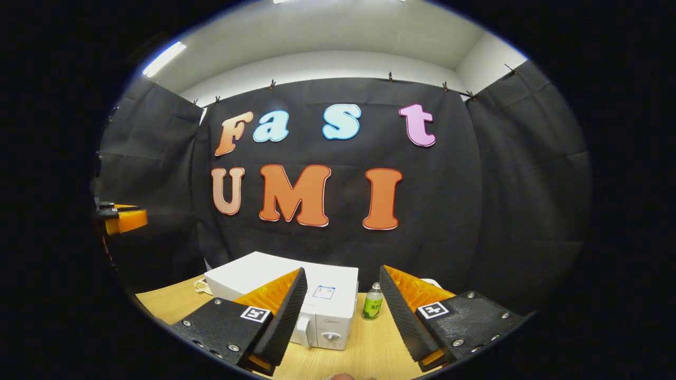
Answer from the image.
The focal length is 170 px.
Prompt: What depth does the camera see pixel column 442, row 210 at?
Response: 65.0 cm.

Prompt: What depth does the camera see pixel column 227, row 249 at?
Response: 74.9 cm.

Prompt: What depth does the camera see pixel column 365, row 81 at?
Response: 71.2 cm.

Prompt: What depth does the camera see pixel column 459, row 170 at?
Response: 64.1 cm.

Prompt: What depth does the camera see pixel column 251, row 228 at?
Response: 76.2 cm.

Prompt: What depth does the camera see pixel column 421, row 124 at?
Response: 67.4 cm.

